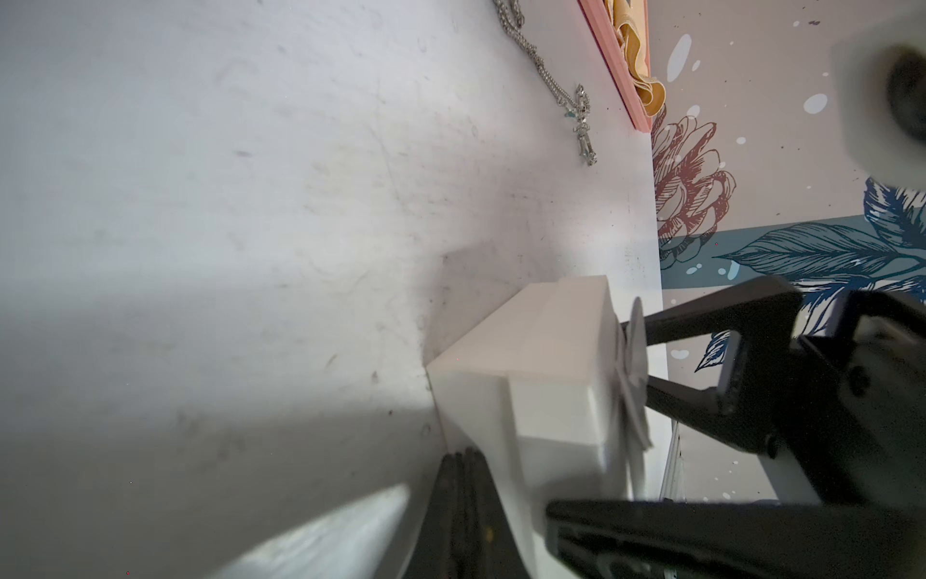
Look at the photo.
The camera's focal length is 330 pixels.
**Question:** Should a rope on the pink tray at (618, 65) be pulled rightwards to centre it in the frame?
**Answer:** No.

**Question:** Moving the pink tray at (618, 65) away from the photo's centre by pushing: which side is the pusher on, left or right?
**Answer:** Left.

